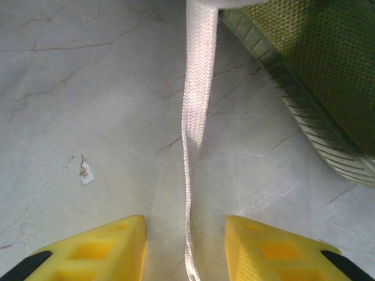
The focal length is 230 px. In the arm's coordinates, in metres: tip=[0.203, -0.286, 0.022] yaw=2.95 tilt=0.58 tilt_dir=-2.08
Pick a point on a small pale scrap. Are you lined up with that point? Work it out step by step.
Small pale scrap: at (86, 173)
Spot straight below the gripper: (183, 225)
Offset right in the image ≈ -0.039 m
Offset up in the image ≈ 0.022 m
Image right, in the arm's axes = (cos(yaw), sin(yaw)) = (cos(2.95), sin(2.95)) = (-0.982, 0.190)
Image up, in the arm's axes = (-sin(yaw), cos(yaw)) = (-0.190, -0.982)
Move = offset right * image right + offset up * image up = -0.039 * (-0.982, 0.190) + 0.022 * (-0.190, -0.982) = (0.034, -0.029) m
New position = tip + move = (0.203, -0.286) + (0.034, -0.029) = (0.237, -0.315) m
Distance to move = sqrt(0.034^2 + (-0.029)^2) = 0.045 m
Lined up (within 0.02 m)? 0.045 >= 0.02, so no
